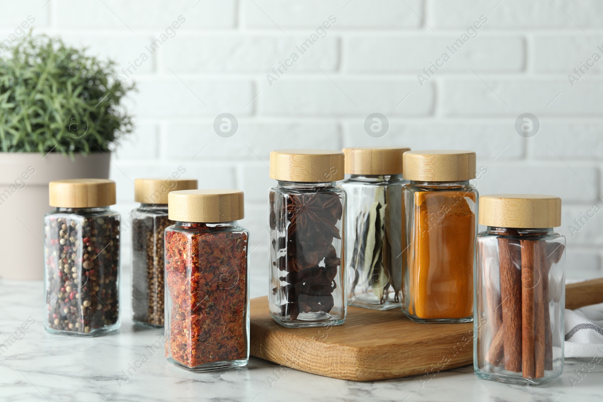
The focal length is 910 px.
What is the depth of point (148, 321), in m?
0.638
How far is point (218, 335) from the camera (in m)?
0.538
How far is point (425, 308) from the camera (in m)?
0.581
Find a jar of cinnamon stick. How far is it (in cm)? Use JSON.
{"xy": [520, 290], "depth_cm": 51.4}
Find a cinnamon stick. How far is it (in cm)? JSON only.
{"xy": [527, 308], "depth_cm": 51.1}
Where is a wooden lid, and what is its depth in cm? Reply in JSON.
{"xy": [520, 211], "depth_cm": 50.8}
